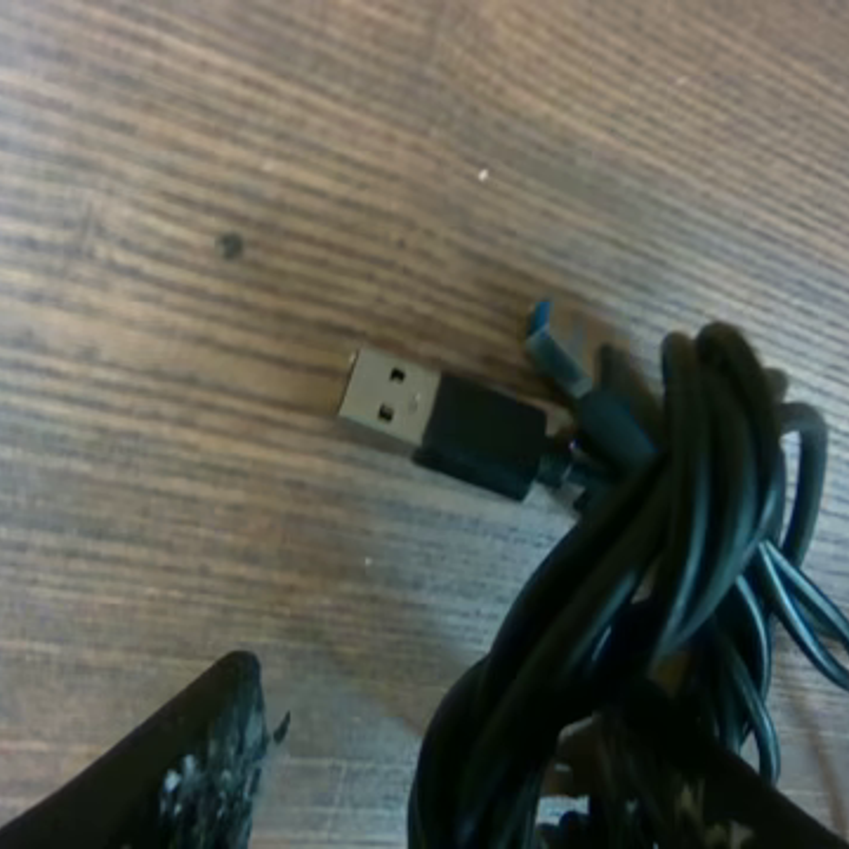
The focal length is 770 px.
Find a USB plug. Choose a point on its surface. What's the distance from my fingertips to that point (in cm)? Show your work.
Where the fingertips would meet: at (434, 697), depth ≈ 9.5 cm
USB plug: at (470, 432), depth ≈ 11.2 cm
Forward = object depth − fingertip depth = 11.2 − 9.5 = 1.7 cm
Right of the fingertips ≈ 0.5 cm
Down from the fingertips ≈ -3.3 cm
Straight-line distance = √(forward² + right² + down²) = √(1.7² + 0.5² + (-3.3)²) = 3.7 cm
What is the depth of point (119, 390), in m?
0.101
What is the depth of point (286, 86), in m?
0.101
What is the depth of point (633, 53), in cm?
11.7
